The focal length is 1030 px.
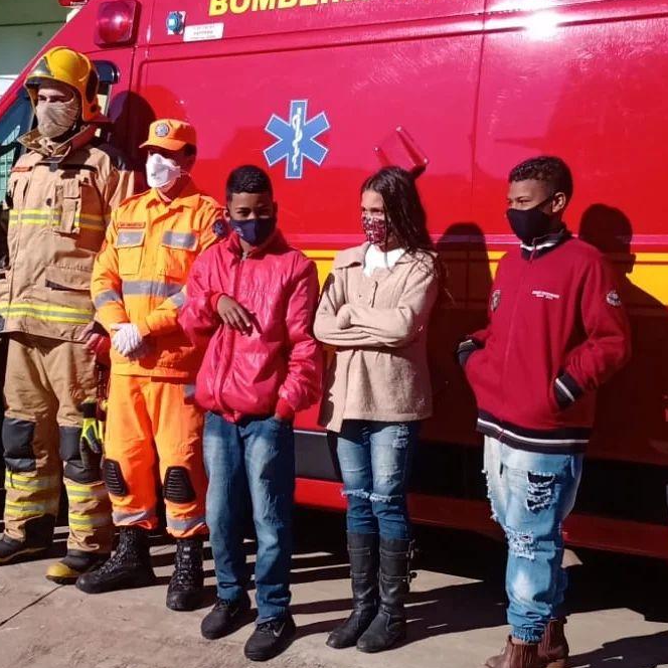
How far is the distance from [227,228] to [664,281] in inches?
65.1

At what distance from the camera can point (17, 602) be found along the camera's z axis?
4.17 metres

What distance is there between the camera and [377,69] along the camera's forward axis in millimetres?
4032

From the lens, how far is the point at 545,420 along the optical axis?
10.6 ft

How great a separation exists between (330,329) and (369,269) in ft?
0.88

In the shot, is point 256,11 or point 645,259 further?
point 256,11

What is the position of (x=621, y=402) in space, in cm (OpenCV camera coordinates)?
(101, 24, 363)

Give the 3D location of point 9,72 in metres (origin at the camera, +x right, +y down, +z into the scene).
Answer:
(-6.11, -4.92, 19.31)

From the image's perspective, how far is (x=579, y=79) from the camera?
367cm

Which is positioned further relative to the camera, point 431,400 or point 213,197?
point 213,197

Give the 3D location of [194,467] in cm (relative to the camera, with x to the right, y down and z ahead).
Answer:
(-55, 53, 408)

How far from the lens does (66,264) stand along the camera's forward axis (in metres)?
4.37

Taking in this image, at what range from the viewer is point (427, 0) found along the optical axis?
3969 mm

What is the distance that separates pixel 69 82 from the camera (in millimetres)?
4321

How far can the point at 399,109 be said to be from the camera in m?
3.98

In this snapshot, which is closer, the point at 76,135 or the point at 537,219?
the point at 537,219

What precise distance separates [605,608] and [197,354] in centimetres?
197

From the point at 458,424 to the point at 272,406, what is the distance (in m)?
0.78

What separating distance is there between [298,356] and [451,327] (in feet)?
2.22

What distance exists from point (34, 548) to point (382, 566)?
5.95 feet

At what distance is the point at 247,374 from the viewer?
359cm
